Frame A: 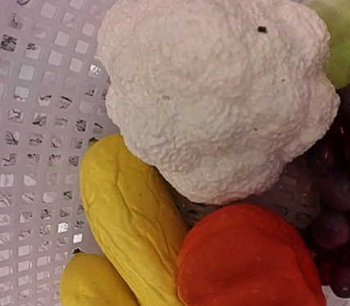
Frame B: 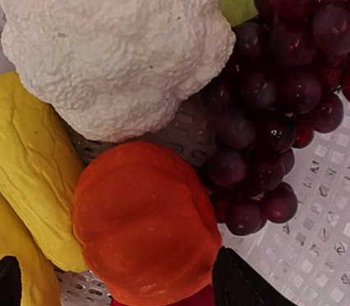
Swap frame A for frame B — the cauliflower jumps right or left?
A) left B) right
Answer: A
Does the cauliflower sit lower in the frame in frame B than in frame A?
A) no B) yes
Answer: A
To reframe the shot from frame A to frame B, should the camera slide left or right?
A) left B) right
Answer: B
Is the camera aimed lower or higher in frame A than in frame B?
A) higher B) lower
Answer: A
